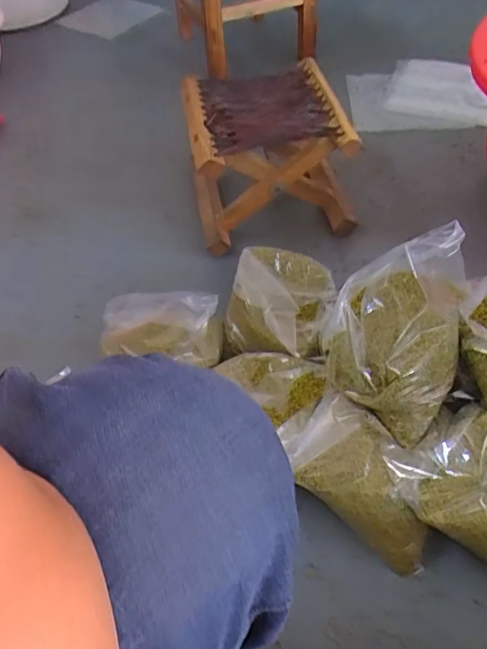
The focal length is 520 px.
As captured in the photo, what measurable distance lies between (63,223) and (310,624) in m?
0.74

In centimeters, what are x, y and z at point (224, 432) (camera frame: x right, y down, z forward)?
(-0.8, 4.5, 21.8)

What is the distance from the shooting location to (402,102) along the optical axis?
44.30 inches

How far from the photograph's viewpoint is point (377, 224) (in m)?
0.91

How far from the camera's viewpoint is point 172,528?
0.652ft

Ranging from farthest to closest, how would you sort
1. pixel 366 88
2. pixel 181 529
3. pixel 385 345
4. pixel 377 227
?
pixel 366 88
pixel 377 227
pixel 385 345
pixel 181 529

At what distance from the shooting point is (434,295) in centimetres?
55.8

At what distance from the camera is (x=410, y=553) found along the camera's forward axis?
1.809 ft

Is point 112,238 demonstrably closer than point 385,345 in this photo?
No

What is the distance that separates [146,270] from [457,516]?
61.5 cm

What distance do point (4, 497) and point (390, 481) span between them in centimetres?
44.3

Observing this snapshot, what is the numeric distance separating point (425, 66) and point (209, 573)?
124.1 centimetres

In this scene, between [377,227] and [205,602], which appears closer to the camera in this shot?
[205,602]

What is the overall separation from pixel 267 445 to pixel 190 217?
27.97 inches

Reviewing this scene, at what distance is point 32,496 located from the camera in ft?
0.59

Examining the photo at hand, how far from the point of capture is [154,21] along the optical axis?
149.7 centimetres

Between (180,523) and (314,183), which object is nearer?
(180,523)

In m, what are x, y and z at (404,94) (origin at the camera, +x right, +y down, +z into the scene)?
(0.350, -0.498, 1.128)

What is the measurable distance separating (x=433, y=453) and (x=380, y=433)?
6.2 centimetres

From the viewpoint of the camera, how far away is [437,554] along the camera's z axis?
56.6 centimetres

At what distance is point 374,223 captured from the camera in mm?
908

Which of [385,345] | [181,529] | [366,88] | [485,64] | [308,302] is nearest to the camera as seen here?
[181,529]

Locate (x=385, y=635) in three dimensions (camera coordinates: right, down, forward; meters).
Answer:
(0.142, 0.311, 0.521)
